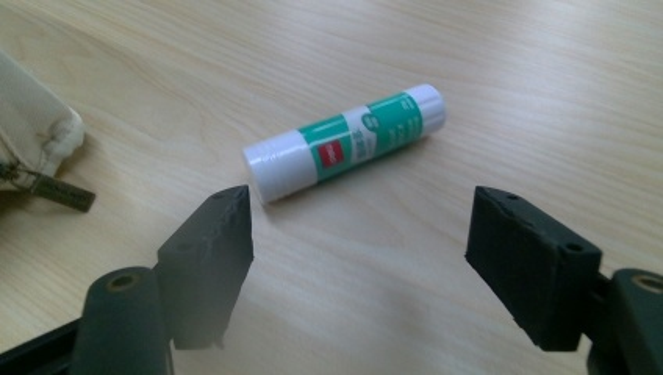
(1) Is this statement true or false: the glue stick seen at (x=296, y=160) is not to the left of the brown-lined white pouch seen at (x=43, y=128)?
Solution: True
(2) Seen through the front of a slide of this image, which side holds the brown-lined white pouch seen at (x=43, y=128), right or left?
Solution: Left
